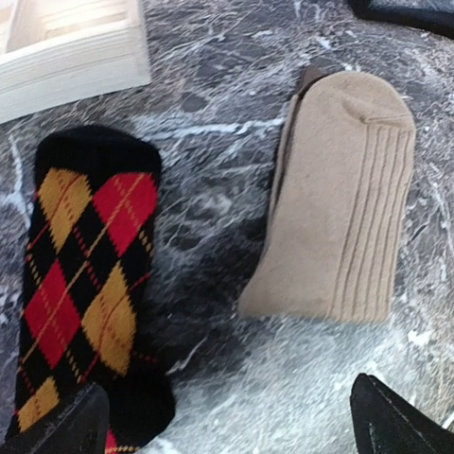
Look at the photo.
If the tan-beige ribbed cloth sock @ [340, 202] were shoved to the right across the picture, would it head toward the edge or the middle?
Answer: the edge
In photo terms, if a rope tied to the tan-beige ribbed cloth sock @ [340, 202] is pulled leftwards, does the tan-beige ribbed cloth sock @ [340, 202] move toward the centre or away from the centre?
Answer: toward the centre
